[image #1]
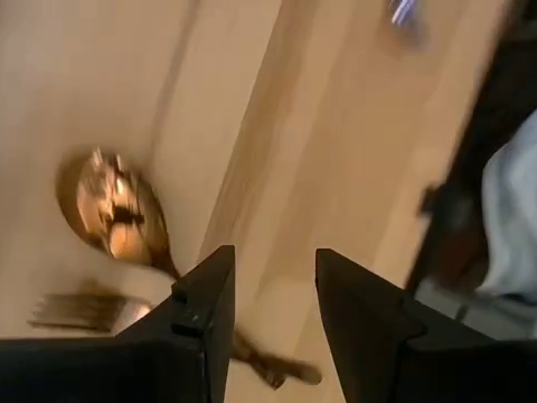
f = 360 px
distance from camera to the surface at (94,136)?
0.170 meters
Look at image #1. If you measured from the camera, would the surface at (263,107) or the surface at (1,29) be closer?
the surface at (1,29)
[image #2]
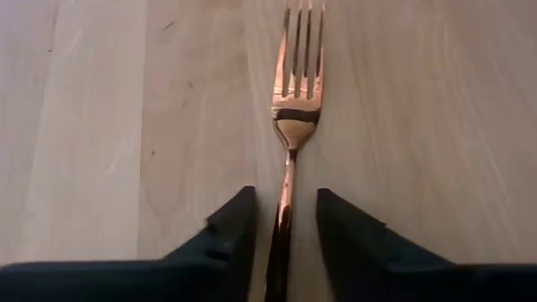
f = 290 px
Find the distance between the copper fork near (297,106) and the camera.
0.110 meters
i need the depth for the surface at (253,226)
0.086 meters
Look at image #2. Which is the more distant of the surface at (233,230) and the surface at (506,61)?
the surface at (506,61)
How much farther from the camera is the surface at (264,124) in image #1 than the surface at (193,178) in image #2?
0.111 meters
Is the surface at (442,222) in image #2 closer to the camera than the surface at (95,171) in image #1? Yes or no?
yes
